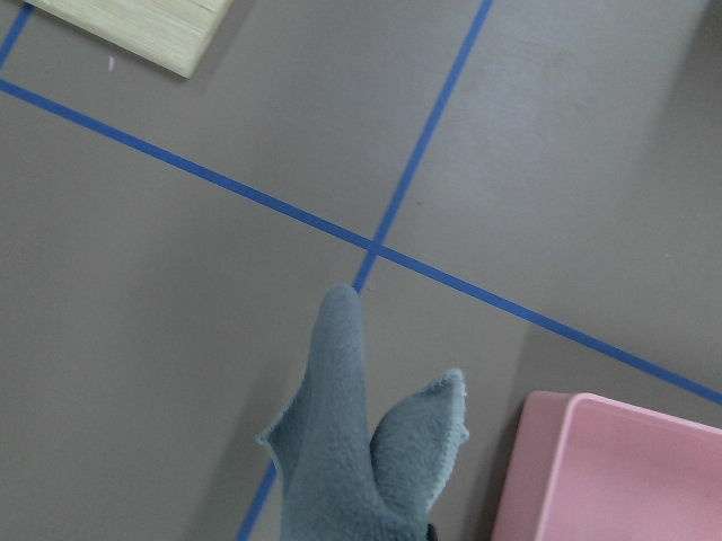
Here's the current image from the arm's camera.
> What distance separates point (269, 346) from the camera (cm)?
47.1 cm.
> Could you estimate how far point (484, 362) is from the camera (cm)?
48.2 cm.
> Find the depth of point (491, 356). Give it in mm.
483 mm.
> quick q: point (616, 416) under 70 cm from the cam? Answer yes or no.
Yes.
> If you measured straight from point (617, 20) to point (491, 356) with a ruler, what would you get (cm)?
36.5 cm.
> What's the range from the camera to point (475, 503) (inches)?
18.4 in.
